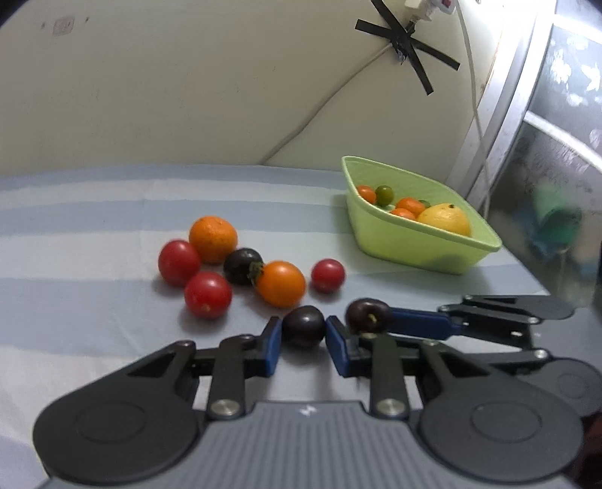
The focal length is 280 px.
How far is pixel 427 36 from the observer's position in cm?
32.9

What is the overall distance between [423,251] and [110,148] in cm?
41.2

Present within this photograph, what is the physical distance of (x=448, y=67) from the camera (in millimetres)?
380

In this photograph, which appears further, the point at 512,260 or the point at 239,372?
the point at 512,260

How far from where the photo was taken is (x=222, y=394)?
6.4 cm

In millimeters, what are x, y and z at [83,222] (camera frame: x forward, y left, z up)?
(198, 208, 34)

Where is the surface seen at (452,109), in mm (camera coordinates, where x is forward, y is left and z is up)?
(448, -292, 298)

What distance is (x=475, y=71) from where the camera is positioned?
396 millimetres

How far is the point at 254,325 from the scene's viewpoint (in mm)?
168

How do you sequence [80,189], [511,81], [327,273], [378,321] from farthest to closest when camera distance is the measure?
1. [511,81]
2. [80,189]
3. [327,273]
4. [378,321]

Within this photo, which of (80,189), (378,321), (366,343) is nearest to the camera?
(366,343)

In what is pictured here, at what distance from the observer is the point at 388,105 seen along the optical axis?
40.8cm

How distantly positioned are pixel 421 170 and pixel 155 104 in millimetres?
503

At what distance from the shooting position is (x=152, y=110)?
0.957ft

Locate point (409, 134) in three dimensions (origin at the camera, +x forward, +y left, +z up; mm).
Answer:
(460, -191, 231)

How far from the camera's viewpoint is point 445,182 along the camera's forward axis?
57.8 cm

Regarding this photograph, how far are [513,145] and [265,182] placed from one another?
0.52 meters

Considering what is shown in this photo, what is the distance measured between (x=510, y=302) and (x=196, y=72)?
412mm

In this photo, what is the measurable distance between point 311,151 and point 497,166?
411 millimetres

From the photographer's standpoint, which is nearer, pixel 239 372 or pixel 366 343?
pixel 239 372

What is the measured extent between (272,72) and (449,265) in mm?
328

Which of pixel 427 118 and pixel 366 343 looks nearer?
pixel 366 343

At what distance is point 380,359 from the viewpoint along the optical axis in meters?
0.09
